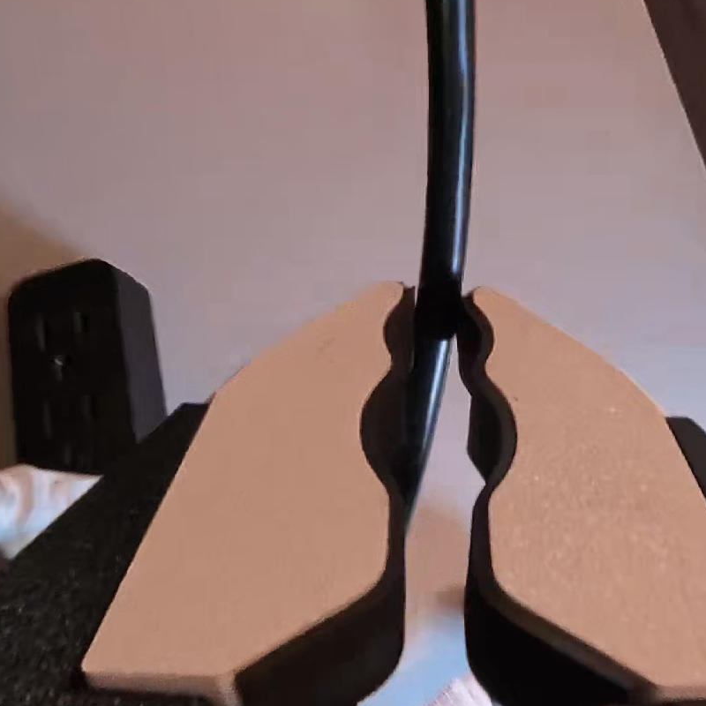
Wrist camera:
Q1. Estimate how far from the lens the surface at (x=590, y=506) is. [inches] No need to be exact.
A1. 3in

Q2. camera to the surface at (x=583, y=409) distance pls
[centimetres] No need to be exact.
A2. 9cm

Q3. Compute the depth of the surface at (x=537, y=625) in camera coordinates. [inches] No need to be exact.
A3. 3in

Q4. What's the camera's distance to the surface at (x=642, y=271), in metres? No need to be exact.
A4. 0.34m

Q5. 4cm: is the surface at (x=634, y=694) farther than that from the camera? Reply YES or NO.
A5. YES

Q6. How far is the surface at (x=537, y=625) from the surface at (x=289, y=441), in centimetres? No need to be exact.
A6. 4cm

